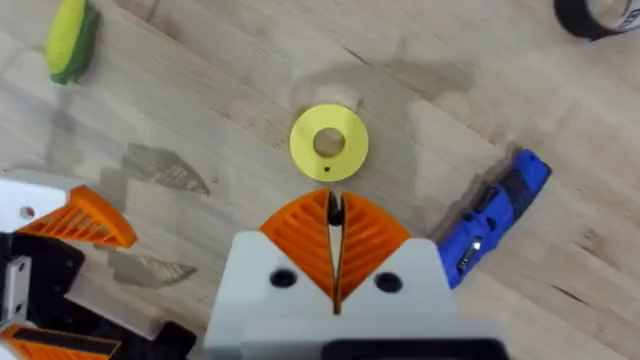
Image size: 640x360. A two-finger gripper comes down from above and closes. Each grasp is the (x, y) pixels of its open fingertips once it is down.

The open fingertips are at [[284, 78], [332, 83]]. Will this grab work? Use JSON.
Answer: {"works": false, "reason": "misses"}

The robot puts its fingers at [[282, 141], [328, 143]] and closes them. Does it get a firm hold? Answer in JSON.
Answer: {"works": true}

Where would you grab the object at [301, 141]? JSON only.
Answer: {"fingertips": [[325, 142], [358, 175]]}

